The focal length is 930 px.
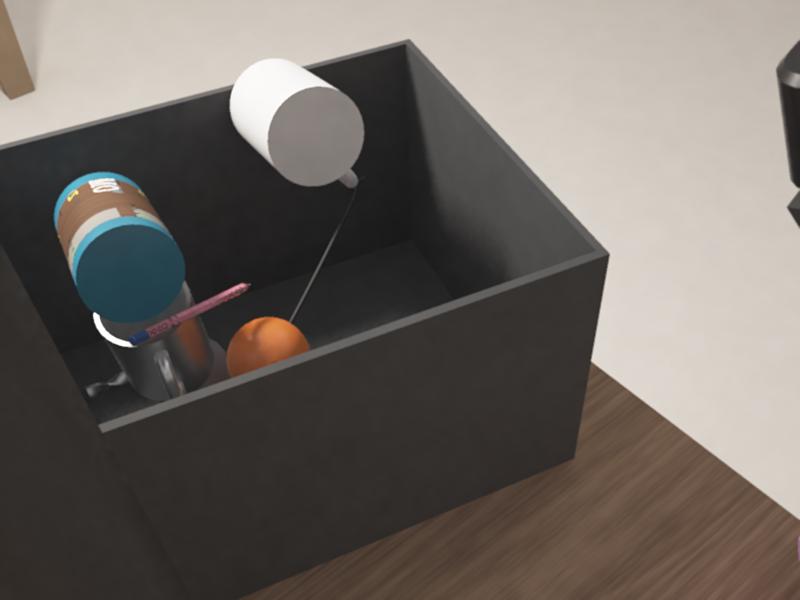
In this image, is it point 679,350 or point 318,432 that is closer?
point 318,432

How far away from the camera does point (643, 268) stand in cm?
181.1

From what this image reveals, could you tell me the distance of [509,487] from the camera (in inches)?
28.34

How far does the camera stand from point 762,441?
1513 mm

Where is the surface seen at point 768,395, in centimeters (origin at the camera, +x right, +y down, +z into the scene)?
(62.9, 16.3, 158.0)

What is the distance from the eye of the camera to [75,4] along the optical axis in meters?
2.658

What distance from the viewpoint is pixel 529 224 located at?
662mm

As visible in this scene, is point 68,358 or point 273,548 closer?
point 273,548

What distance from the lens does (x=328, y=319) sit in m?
0.850

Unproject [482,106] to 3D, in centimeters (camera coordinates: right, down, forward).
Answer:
(19.9, -46.6, 222.7)

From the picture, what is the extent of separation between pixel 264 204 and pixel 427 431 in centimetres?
29.5

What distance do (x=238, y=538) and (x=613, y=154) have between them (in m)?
1.649

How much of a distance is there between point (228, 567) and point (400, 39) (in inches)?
80.12

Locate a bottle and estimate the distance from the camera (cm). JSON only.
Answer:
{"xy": [118, 248], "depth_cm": 57.9}

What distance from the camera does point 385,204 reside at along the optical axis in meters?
0.879

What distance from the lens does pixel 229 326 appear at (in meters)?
0.848

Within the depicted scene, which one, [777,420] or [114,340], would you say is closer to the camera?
[114,340]

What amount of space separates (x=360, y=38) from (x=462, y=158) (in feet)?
6.031
